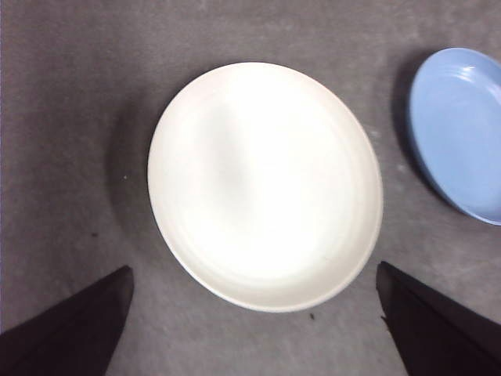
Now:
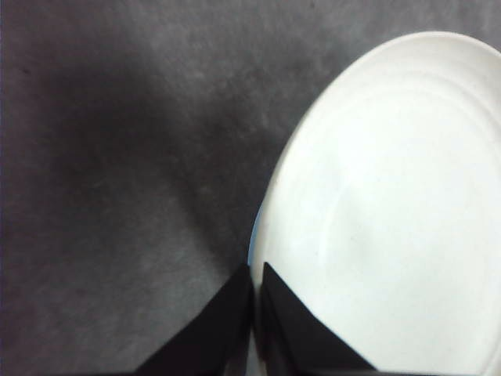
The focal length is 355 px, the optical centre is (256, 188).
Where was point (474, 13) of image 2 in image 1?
out of view
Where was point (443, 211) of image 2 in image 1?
out of view
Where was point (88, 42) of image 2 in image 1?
out of view
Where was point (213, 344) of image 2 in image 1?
on the gripper
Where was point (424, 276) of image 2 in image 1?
out of view
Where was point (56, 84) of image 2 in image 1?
out of view
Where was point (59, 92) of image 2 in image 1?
out of view
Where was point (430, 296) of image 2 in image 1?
out of view
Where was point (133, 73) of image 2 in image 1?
out of view
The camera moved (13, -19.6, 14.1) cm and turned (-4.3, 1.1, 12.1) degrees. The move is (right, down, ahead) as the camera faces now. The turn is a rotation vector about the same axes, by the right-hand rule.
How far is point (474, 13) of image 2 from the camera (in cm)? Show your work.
In image 1: out of view, so can't triangulate
Estimated depth ≈ 37.6 cm
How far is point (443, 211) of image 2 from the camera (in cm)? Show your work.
In image 1: out of view, so can't triangulate
Estimated depth ≈ 16.6 cm
